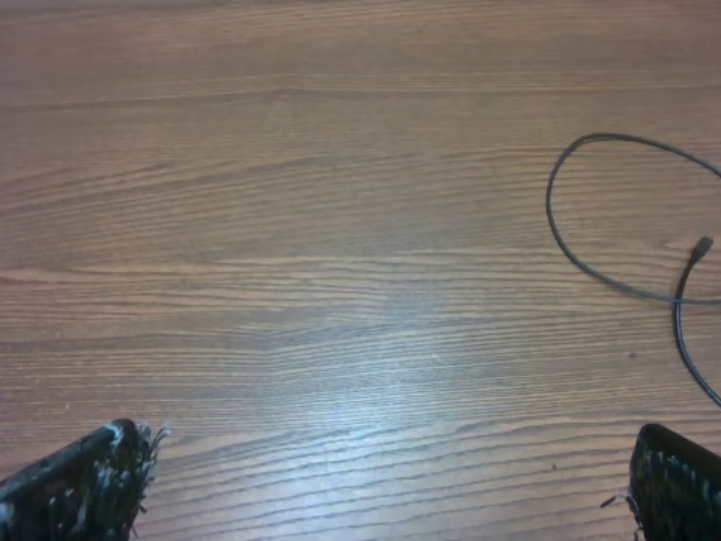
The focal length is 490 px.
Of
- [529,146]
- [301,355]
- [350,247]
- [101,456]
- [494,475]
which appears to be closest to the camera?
[101,456]

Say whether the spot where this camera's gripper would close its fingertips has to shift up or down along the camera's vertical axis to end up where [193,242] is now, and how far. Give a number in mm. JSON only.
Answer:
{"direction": "up", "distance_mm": 62}

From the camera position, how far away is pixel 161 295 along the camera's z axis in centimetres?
47.3

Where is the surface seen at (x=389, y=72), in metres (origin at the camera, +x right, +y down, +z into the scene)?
(0.036, -0.237, 0.580)

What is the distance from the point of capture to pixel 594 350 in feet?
1.393

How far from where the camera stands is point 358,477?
394 millimetres

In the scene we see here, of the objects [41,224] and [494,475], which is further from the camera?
[41,224]

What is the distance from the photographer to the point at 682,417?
0.395 metres

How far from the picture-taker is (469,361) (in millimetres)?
428

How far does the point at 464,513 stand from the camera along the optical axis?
1.239 feet

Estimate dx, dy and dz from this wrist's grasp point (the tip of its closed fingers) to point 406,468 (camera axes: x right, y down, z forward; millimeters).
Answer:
(31, 126, 300)

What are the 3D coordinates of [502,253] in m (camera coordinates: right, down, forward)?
(0.140, -0.017, 0.471)

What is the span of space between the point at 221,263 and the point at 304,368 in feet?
0.443

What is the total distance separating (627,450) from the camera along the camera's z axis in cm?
38.8

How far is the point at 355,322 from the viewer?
44.9 centimetres

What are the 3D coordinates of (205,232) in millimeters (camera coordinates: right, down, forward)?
(-154, -38, 499)

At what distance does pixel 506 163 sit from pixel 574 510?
33.8 centimetres

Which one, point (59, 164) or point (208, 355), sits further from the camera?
point (59, 164)

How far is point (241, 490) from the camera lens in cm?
39.6

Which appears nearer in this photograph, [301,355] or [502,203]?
[301,355]

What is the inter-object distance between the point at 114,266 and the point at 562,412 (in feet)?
1.430

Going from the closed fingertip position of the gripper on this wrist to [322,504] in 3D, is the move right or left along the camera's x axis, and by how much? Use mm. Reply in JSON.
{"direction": "left", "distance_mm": 36}

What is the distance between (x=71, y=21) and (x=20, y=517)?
0.747m

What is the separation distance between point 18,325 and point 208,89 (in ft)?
1.037

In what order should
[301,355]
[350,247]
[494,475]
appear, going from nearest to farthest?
[494,475], [301,355], [350,247]

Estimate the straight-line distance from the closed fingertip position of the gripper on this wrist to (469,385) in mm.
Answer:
342

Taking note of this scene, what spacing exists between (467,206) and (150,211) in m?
0.325
